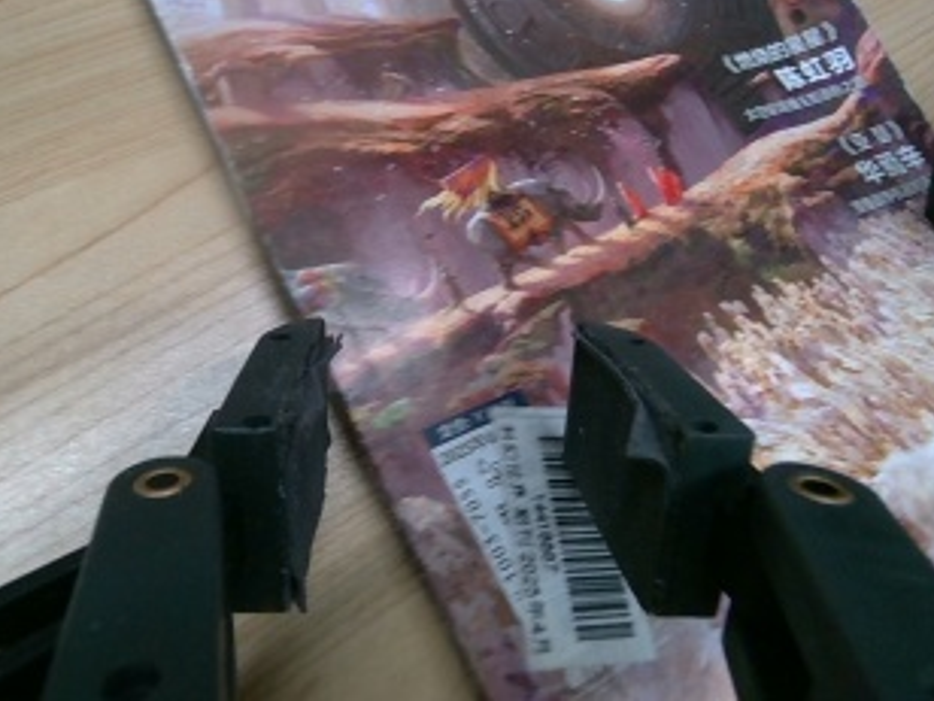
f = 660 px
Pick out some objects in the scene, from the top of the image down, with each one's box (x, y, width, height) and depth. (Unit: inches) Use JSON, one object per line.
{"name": "black plastic part", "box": [564, 325, 191, 291], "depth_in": 3.3}
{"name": "black plastic part", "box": [42, 458, 192, 243], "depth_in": 2.4}

